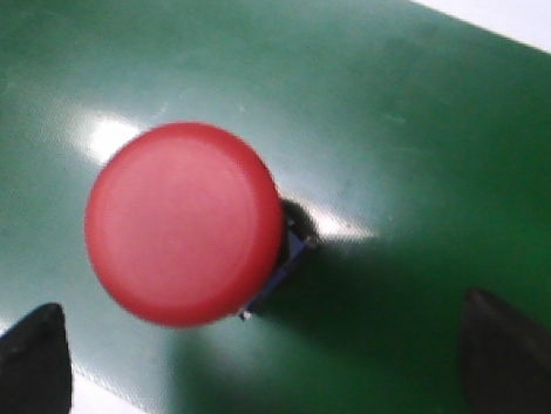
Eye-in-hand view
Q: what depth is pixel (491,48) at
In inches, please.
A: 6.9 in
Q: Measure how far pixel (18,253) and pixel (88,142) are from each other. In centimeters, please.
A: 4.2 cm
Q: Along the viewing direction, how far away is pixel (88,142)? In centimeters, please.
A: 18.8 cm
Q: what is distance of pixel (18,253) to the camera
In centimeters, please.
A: 18.7 cm
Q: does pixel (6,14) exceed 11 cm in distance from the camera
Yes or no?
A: yes
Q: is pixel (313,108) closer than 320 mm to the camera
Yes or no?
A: yes
